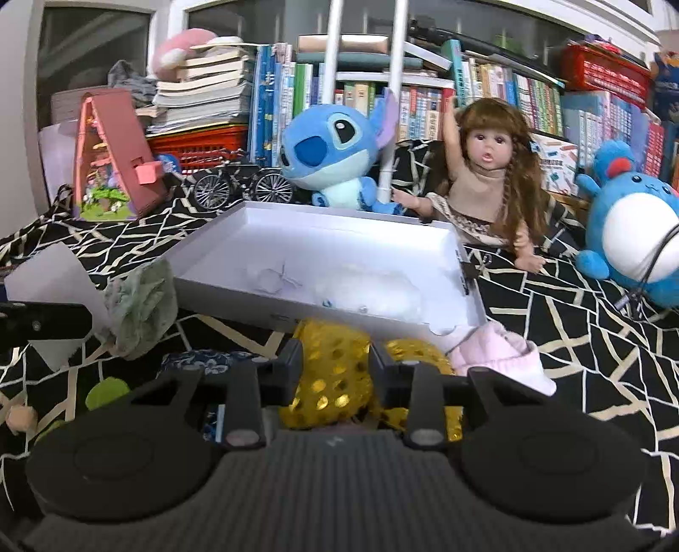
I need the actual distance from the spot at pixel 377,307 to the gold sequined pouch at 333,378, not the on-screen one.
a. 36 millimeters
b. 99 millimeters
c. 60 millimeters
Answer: b
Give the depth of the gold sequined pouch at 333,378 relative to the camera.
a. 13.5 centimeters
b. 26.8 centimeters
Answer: a
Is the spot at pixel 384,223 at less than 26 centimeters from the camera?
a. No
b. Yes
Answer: a
